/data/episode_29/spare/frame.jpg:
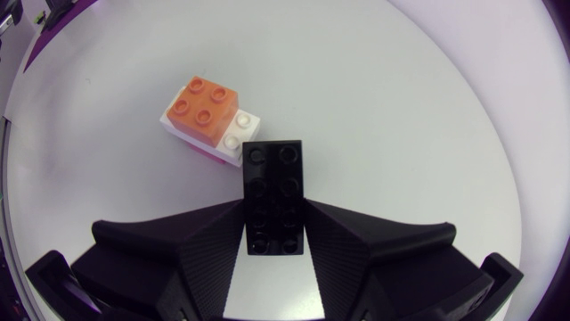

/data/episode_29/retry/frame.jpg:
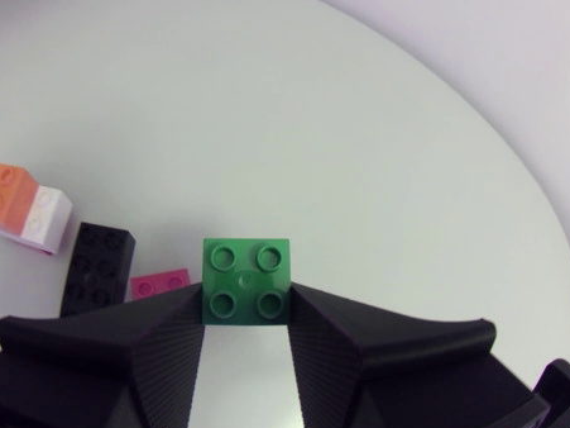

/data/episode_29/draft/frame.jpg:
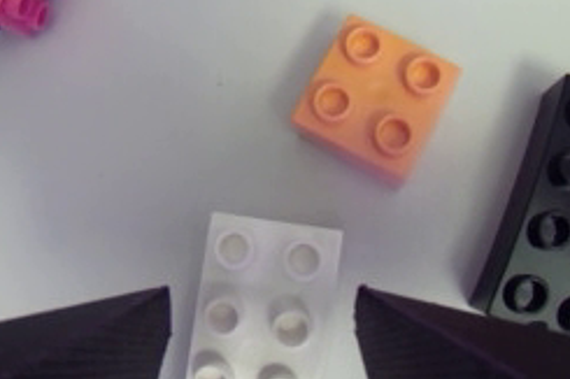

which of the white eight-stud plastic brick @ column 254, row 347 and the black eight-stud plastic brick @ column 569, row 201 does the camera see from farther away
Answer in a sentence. The white eight-stud plastic brick is further away.
